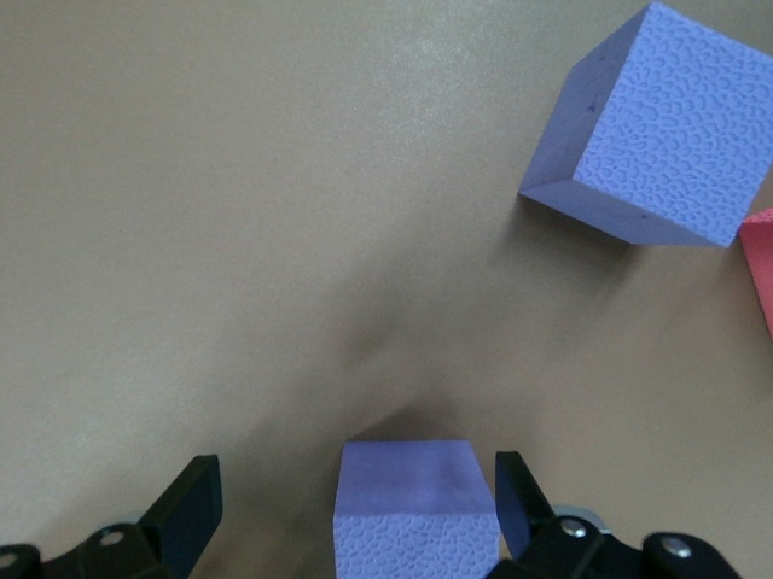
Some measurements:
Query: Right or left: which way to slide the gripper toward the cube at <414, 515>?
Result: right
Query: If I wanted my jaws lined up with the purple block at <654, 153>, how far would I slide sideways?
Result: 97 mm right
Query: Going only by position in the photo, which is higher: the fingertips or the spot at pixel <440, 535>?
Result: the fingertips
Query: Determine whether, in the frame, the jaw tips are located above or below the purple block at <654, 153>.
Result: below
